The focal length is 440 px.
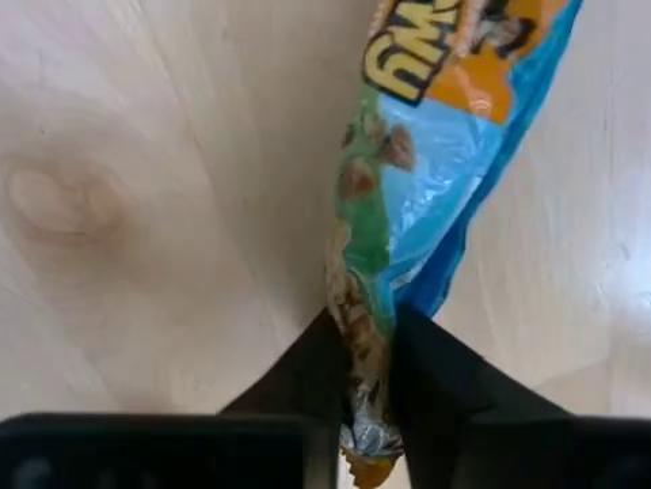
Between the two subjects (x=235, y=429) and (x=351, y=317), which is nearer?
(x=235, y=429)

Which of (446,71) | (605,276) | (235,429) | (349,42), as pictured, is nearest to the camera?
(235,429)

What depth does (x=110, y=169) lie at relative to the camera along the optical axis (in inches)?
3.76

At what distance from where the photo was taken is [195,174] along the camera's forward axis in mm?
100

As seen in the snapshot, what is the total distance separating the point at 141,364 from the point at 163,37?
8.1 cm

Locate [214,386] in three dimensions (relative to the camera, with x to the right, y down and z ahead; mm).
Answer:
(-31, 40, 123)

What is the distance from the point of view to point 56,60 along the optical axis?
8.6cm

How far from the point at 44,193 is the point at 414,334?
8.5 cm

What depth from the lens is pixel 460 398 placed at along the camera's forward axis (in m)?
0.063

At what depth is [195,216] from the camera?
0.103 metres

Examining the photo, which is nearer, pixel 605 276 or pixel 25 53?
pixel 25 53

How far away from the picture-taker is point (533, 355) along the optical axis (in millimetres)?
143

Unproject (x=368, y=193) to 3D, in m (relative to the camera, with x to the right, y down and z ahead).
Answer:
(0.008, -0.009, 0.081)

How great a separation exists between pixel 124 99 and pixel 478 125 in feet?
0.233

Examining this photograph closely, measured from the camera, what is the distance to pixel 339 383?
76mm

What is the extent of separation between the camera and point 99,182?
9.6 cm

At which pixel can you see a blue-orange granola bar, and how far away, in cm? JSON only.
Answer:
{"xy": [431, 177], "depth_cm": 8.0}

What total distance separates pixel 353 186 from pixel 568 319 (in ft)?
0.320
